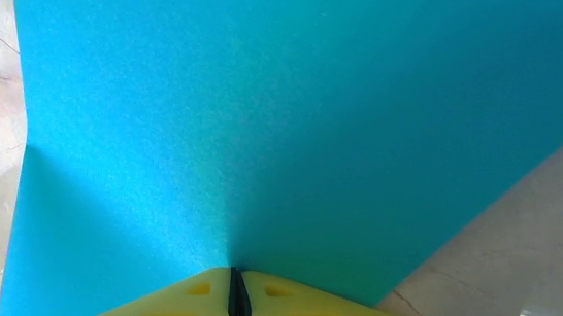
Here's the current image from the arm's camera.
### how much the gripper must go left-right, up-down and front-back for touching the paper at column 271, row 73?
Looks like 0.4 cm right, 5.4 cm up and 1.0 cm back.

